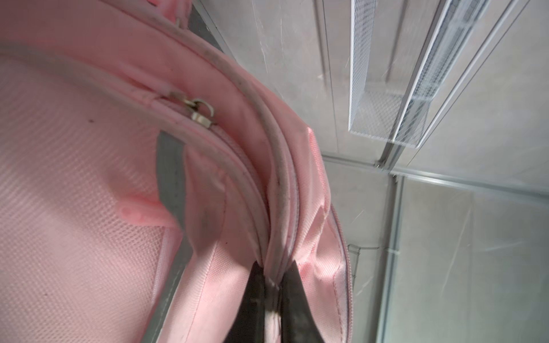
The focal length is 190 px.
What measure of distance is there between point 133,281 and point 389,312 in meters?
0.80

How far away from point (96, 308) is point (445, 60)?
1.540 feet

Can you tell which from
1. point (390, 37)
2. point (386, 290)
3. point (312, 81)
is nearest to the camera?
point (390, 37)

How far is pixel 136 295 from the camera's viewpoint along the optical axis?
9.3cm

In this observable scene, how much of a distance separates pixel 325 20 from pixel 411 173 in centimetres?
63.6

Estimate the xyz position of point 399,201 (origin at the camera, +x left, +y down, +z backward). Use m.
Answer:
(-0.459, 0.132, -0.703)

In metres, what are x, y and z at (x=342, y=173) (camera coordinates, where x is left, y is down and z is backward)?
(-0.299, 0.040, -0.831)

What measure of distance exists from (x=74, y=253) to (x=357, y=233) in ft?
2.63

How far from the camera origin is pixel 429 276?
0.62 metres

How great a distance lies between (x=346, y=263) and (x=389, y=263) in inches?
26.63

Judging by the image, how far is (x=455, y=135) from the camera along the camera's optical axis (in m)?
0.49

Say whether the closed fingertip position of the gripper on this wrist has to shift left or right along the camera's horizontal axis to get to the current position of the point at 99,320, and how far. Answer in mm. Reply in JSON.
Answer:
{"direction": "left", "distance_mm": 79}

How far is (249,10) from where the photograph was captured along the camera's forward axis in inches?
14.38

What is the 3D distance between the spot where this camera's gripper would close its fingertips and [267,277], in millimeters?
25

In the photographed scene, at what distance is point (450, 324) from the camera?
1.867ft

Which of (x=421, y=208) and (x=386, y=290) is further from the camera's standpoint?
(x=421, y=208)

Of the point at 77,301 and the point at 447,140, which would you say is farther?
the point at 447,140

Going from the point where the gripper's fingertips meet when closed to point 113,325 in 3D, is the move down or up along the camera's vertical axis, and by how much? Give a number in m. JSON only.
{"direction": "down", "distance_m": 0.023}

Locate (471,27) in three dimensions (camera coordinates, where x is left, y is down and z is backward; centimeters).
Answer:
(-27.1, -17.4, -26.1)

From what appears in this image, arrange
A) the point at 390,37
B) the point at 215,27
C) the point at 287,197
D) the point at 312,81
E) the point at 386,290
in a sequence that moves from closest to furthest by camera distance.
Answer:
the point at 287,197 < the point at 390,37 < the point at 215,27 < the point at 312,81 < the point at 386,290

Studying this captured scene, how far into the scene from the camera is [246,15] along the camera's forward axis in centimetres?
37.5

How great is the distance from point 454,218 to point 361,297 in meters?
0.40

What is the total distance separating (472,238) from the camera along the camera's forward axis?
61.7 centimetres

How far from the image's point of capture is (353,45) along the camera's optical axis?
228 mm

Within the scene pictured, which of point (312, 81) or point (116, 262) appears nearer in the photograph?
point (116, 262)

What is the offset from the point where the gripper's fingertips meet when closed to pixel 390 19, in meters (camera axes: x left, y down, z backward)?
(-0.187, -0.265, -0.210)

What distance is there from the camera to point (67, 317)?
8.0 cm
